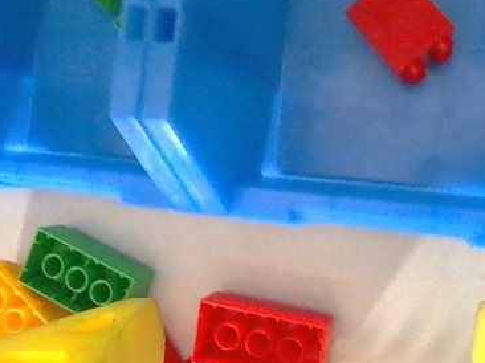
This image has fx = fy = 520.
How far off are the gripper fingertips from the red brick?
Options: 0.78 m | 0.17 m | 0.36 m | 1.70 m
Answer: 0.17 m
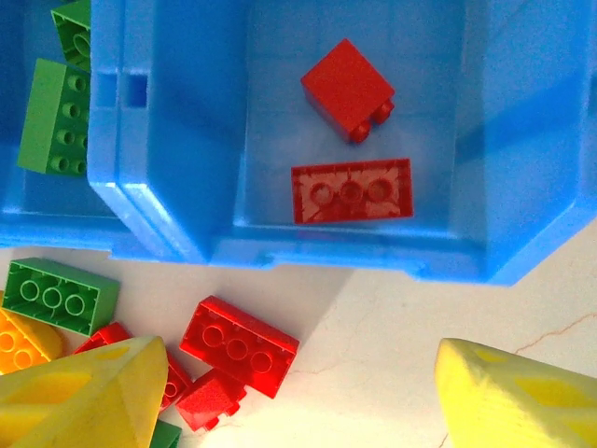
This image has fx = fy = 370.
How far off are the gripper fingertips from the loose red lego?
Options: 0.06 m | 0.27 m | 0.56 m | 0.13 m
Answer: 0.13 m
